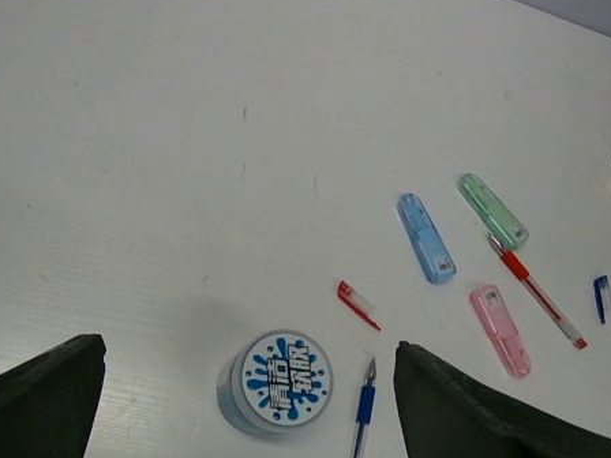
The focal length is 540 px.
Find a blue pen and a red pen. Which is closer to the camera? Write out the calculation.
Blue pen: pixel (366, 405), depth ≈ 41.4 cm
Red pen: pixel (508, 255), depth ≈ 49.5 cm
Comparison: 41.4 < 49.5
Closer to the camera: blue pen
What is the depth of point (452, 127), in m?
0.53
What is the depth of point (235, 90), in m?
0.47
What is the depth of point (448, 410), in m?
0.10
